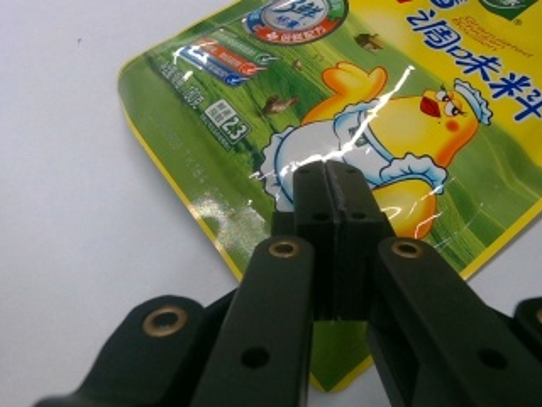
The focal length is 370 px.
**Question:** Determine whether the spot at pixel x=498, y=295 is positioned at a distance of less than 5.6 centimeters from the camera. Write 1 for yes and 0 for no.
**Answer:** 0

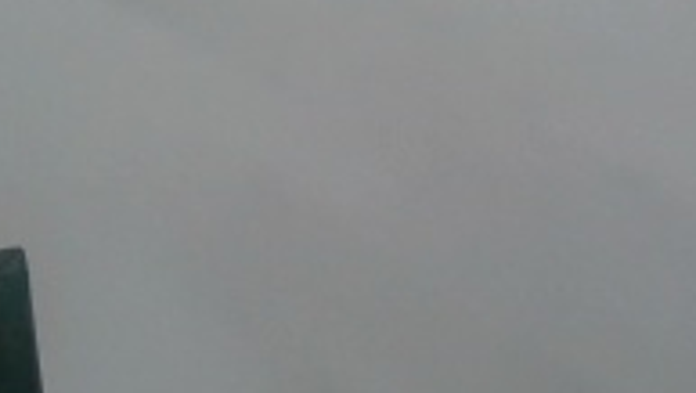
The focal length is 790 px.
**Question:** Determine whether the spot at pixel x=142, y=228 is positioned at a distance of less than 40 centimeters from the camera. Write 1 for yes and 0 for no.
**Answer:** 1

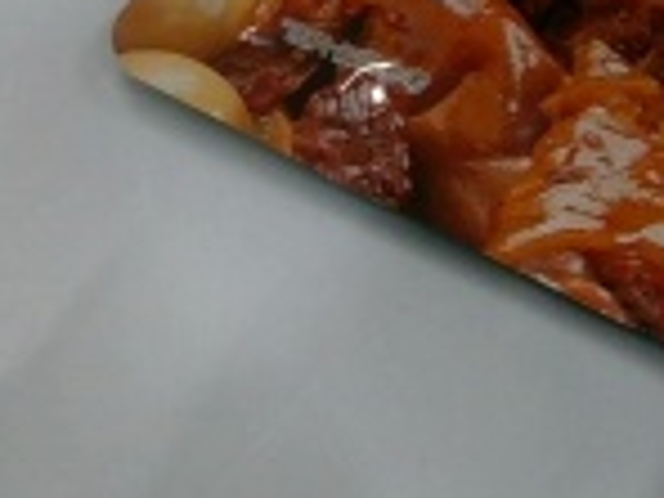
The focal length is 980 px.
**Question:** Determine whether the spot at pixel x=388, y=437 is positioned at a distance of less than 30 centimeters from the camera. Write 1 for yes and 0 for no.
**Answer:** 1

